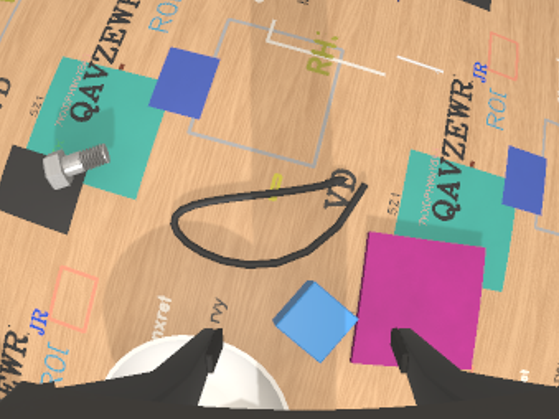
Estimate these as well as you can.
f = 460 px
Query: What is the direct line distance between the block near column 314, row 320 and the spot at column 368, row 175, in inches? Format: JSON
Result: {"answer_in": 4.8}
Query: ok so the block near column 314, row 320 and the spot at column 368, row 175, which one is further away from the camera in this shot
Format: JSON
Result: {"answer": "spot at column 368, row 175"}
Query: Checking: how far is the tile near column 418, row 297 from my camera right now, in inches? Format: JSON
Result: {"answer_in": 12.9}
